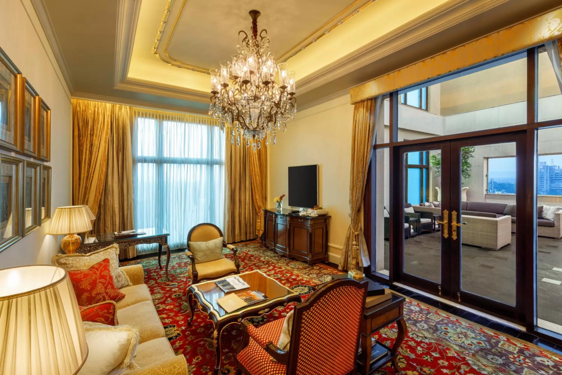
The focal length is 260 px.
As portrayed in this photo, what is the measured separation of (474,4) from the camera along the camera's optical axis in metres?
2.43

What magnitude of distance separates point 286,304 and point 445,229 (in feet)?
7.69

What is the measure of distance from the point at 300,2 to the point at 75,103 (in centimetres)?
430

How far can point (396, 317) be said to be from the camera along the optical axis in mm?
2102

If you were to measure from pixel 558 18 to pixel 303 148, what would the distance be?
3876mm

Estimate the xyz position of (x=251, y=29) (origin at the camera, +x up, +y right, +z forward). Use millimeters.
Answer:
(2111, -398, 3514)

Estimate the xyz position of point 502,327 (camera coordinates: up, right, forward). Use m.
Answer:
(-1.47, 2.34, 2.77)

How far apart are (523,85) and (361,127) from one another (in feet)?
6.22

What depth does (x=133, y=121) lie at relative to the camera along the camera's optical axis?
5.23m

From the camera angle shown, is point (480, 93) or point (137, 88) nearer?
point (480, 93)

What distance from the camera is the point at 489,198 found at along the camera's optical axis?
3.13 metres

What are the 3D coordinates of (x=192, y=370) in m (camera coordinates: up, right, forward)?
(-1.52, -0.74, 2.18)

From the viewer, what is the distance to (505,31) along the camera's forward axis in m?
2.64

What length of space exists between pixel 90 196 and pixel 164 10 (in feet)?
11.5

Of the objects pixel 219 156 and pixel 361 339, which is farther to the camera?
pixel 219 156

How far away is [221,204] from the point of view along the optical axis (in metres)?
6.25

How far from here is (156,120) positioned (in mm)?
5500

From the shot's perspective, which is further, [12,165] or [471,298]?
[471,298]

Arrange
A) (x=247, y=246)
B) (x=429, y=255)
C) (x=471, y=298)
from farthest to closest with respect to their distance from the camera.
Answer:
(x=247, y=246)
(x=429, y=255)
(x=471, y=298)

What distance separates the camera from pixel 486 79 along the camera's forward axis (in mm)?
3189

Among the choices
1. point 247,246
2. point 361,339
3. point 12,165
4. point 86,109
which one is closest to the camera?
point 12,165

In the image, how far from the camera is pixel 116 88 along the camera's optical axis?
437 cm

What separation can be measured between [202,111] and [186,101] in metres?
0.74
